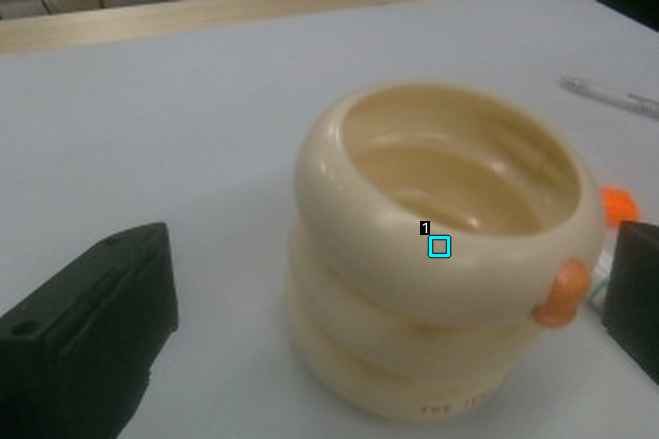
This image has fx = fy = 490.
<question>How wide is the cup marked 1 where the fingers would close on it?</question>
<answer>Around 96 mm.</answer>
